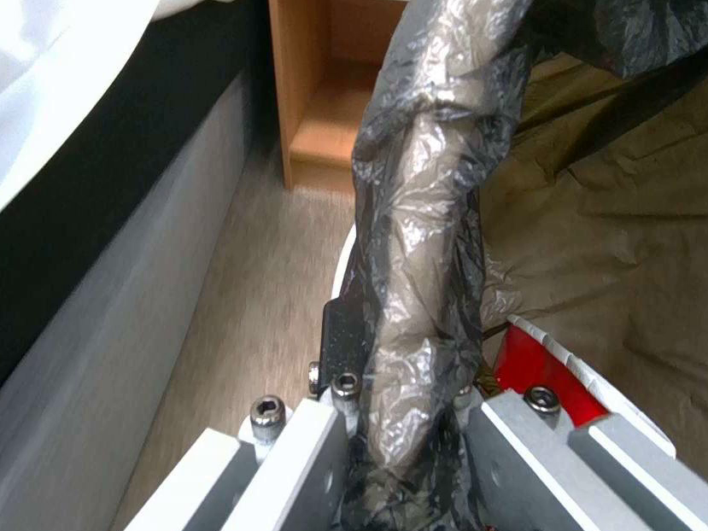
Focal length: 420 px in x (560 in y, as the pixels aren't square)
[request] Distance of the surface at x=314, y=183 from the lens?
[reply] 0.727 m
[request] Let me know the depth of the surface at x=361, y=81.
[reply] 0.806 m
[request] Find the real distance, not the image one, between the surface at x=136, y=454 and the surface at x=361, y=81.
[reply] 0.608 m
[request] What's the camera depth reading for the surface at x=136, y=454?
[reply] 0.459 m
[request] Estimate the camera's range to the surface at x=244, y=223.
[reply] 0.658 m
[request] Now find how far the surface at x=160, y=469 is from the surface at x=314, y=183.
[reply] 0.416 m
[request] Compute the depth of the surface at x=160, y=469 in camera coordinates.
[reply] 0.448 m
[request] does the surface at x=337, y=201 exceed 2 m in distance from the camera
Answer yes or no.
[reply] no
